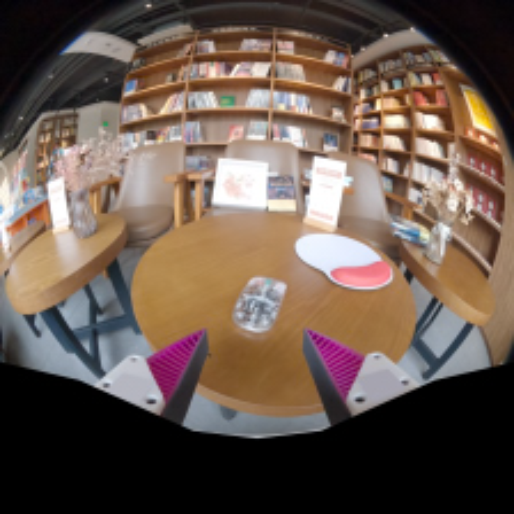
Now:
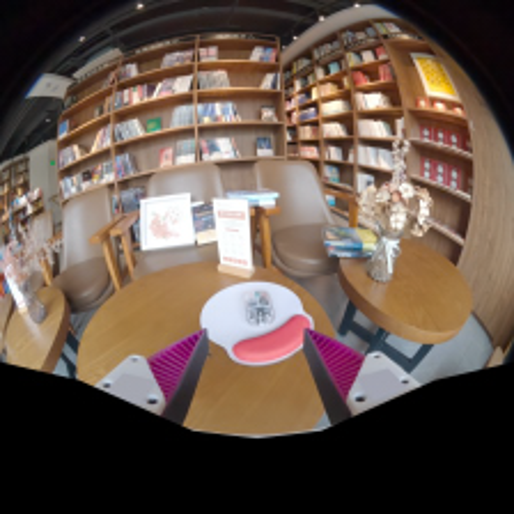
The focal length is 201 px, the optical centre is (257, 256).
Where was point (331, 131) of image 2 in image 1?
[391, 144]
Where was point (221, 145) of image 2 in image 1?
[292, 133]
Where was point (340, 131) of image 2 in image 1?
[399, 145]
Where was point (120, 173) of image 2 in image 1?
[188, 138]
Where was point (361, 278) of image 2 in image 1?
[419, 256]
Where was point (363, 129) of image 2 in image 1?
[420, 147]
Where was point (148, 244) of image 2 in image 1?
[219, 199]
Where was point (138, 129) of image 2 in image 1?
[213, 101]
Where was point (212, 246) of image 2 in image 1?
[283, 213]
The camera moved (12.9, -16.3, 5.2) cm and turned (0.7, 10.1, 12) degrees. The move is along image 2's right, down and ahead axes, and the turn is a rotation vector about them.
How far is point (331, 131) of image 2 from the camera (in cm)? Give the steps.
Match in image 1: (391, 144)
Lens distortion: too large to triangulate
Depth by eye ~ 237.2 cm
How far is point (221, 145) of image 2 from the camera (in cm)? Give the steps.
Match in image 1: (292, 133)
Lens distortion: too large to triangulate
Depth by eye ~ 171.8 cm
